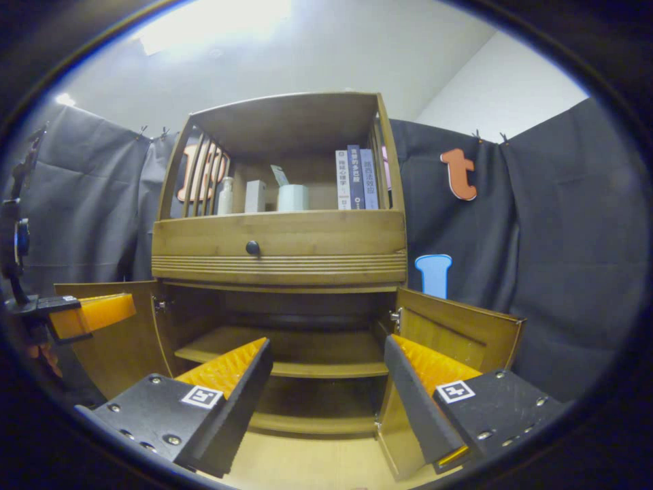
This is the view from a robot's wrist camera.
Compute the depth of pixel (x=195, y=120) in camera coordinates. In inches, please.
20.4
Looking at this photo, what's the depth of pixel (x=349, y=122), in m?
0.608
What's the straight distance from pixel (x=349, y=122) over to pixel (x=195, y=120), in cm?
51.7
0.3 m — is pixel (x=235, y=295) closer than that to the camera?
no
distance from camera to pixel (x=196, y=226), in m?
0.362
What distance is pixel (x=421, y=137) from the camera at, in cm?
88.1
